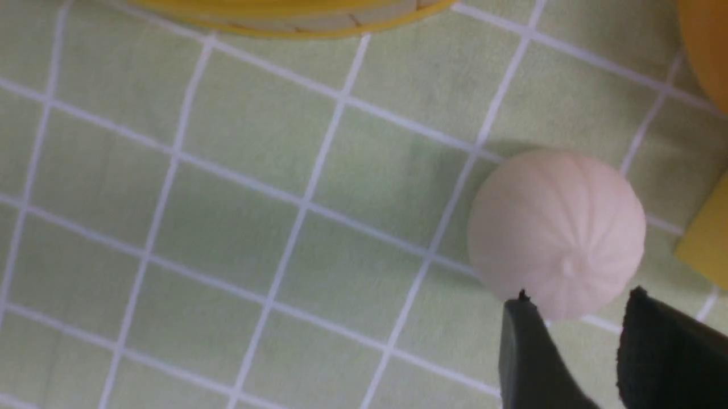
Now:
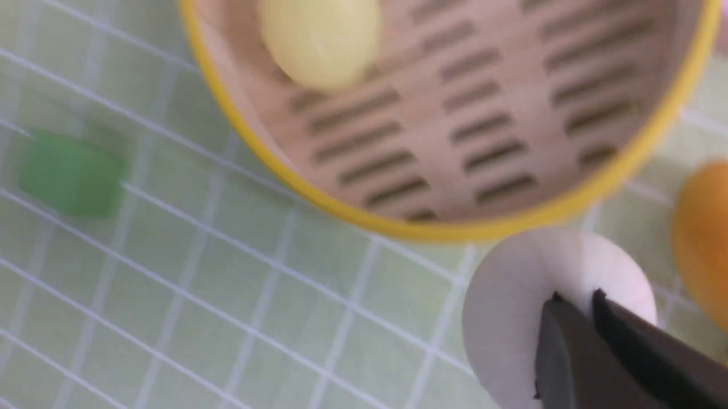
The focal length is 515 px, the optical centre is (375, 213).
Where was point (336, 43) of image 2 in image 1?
out of view
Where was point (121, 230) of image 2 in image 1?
out of view
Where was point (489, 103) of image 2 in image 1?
out of view
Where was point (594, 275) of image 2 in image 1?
moved
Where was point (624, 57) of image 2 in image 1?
out of view
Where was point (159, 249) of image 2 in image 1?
out of view
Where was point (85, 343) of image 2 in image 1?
out of view
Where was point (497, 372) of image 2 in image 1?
moved
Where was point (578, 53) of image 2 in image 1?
out of view
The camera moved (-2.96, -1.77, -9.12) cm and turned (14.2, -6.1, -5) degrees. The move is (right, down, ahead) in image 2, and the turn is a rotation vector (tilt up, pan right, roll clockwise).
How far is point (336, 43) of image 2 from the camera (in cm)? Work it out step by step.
Same point in image 1: out of view, so can't triangulate
Depth by eye ≈ 22.6 cm
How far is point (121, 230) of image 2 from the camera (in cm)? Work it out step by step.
Same point in image 1: out of view, so can't triangulate
Depth by eye ≈ 33.6 cm
